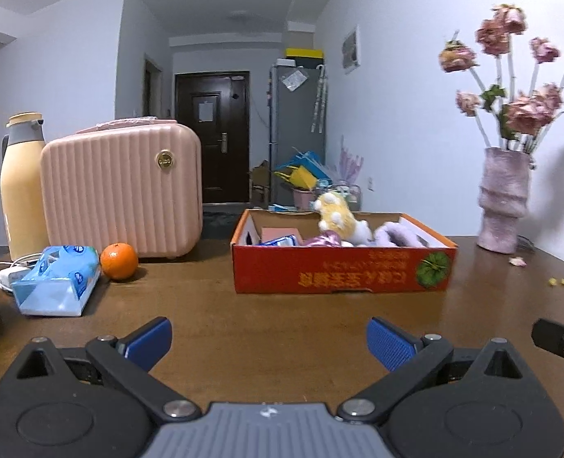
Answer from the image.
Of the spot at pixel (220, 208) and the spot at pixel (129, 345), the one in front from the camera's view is the spot at pixel (129, 345).
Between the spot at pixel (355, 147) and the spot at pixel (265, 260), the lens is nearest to the spot at pixel (265, 260).
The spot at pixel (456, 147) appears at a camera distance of 1066 mm.
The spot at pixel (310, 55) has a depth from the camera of 2882 mm.
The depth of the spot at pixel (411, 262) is 402 mm.
